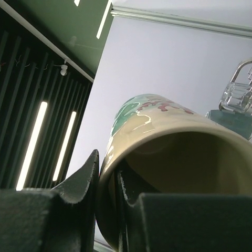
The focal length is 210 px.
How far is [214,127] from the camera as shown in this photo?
0.101m

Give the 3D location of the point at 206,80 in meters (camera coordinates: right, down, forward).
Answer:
(0.323, -0.186, 0.855)

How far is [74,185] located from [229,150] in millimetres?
103

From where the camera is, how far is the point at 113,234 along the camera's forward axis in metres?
0.115

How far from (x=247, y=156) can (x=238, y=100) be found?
50.7 centimetres

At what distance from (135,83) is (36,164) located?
83.24 inches

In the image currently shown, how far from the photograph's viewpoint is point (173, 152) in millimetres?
193

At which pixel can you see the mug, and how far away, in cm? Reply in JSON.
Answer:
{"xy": [178, 152], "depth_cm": 19.0}

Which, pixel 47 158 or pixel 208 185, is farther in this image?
pixel 47 158

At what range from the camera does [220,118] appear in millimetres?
583

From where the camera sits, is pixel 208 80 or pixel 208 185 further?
pixel 208 80

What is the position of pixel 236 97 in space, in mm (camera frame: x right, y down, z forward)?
(291, -74, 561)

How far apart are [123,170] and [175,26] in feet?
3.032

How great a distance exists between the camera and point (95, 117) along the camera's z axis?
0.914 metres

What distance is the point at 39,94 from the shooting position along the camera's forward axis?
90.41 inches

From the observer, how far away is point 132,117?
14.4cm

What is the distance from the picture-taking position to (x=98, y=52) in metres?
2.309

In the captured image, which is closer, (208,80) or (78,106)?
(208,80)
